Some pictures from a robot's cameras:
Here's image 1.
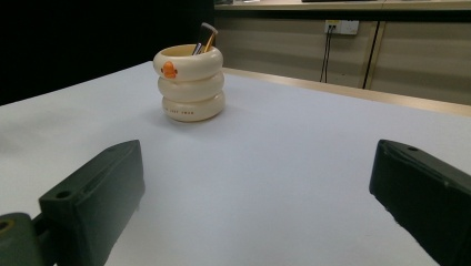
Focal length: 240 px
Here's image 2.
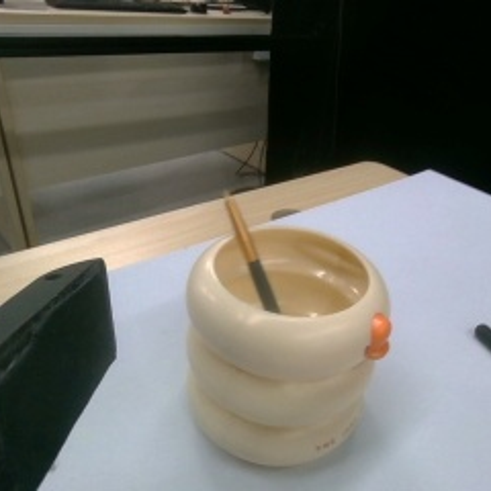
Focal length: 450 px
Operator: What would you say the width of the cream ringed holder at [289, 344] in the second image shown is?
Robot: Around 4 inches across.
